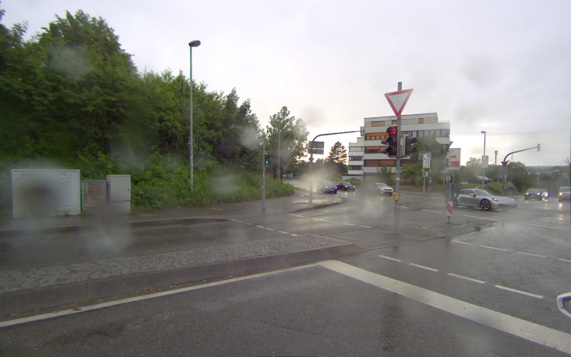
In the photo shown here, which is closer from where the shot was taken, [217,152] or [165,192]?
[165,192]

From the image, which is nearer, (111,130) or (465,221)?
(465,221)

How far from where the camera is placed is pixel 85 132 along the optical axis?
13.5 meters

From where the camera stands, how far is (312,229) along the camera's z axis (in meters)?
8.98

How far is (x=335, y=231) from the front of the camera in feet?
28.1

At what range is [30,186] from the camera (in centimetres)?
974

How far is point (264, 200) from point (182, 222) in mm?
8814

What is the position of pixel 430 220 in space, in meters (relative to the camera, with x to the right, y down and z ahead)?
(5.06, 1.34, 10.36)

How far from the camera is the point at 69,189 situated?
10331mm

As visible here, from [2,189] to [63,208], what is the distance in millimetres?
1733

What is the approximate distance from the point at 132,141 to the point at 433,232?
1471 cm

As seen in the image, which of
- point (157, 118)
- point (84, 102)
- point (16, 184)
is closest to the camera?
point (16, 184)

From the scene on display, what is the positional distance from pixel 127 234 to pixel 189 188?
417 cm

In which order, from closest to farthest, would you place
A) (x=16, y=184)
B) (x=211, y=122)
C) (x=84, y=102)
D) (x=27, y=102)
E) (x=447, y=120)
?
1. (x=16, y=184)
2. (x=27, y=102)
3. (x=84, y=102)
4. (x=211, y=122)
5. (x=447, y=120)

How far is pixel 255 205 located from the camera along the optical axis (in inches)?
602

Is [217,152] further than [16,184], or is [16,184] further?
[217,152]

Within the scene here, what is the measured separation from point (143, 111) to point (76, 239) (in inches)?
276

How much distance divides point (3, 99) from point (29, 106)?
0.88 meters

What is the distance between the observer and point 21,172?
9.58 m

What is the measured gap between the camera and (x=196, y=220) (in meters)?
10.7

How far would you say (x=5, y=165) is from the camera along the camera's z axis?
10559mm

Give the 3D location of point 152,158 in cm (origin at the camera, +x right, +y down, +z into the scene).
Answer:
(-672, -106, 1458)

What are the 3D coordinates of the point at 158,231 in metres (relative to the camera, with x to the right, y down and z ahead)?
(-5.83, 2.21, 13.18)
